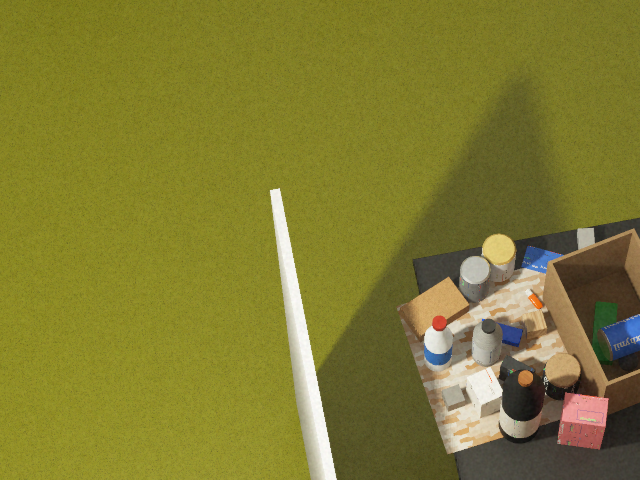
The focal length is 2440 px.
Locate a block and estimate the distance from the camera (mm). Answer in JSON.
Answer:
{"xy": [534, 324], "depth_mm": 5301}

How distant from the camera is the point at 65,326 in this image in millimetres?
6313

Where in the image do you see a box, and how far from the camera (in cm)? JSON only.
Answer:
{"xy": [484, 392], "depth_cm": 519.3}

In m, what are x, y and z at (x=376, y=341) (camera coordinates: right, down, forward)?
(0.145, 0.261, 6.272)

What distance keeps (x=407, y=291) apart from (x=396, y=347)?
0.156m

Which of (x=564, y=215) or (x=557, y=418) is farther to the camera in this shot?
(x=564, y=215)

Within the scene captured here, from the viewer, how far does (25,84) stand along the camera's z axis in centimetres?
658.0

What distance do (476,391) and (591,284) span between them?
39.2 centimetres

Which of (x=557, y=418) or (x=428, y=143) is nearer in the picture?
(x=557, y=418)

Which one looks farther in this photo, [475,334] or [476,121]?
[476,121]

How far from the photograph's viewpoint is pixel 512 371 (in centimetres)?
521.4

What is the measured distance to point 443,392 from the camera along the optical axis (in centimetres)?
525.4

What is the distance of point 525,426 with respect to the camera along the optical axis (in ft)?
16.850

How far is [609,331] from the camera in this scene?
5228mm

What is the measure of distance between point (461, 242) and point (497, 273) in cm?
103.6

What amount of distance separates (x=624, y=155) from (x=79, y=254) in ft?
4.786

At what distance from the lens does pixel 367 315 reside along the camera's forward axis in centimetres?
630.0

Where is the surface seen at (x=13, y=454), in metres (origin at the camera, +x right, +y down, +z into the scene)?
(-0.777, 0.544, 6.187)

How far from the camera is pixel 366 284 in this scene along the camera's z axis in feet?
20.775
